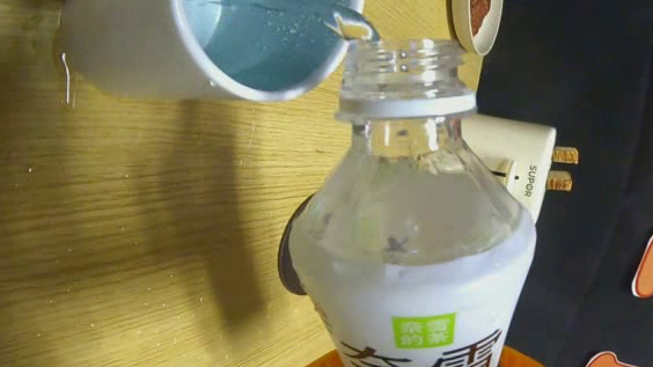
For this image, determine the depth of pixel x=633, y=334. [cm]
47.0 centimetres or so.
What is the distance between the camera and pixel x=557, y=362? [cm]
The depth is 55.9 centimetres.
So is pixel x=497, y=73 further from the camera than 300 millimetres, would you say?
Yep
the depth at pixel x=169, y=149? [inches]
Around 8.0 inches.
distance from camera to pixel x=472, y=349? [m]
I'd estimate 0.077 metres.
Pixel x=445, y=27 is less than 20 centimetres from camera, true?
Nope
